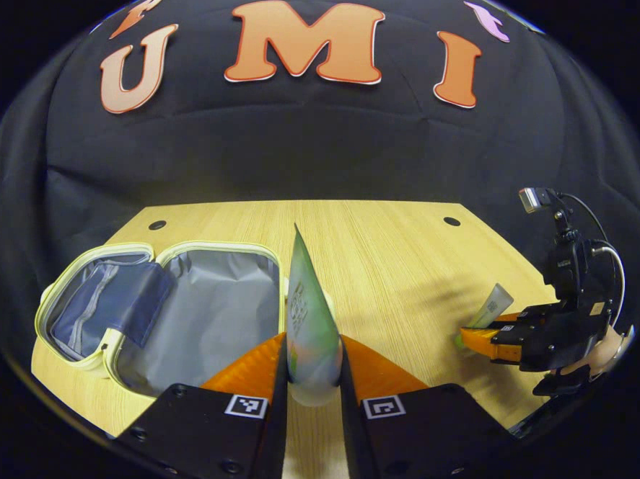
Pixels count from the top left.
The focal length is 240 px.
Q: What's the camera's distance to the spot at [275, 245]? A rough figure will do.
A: approx. 51 cm
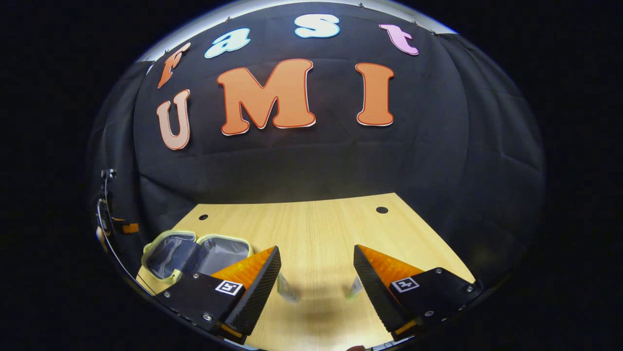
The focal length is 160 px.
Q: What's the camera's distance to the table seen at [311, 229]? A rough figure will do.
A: approx. 53 cm
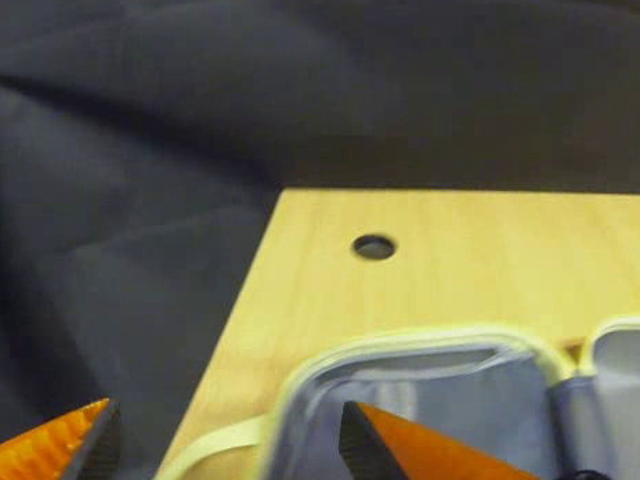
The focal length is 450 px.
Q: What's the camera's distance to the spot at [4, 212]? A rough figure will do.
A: approx. 55 cm
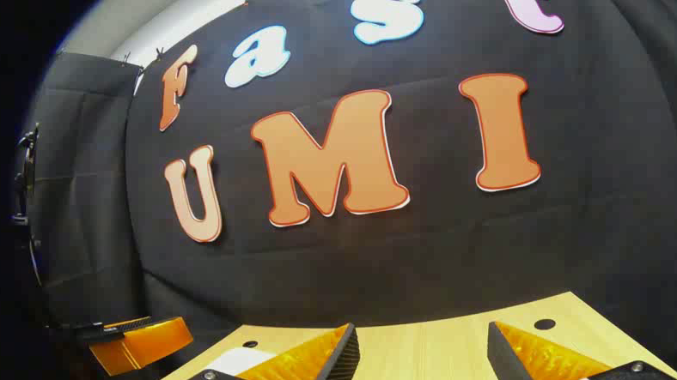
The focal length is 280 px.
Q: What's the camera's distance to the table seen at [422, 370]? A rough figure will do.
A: approx. 43 cm
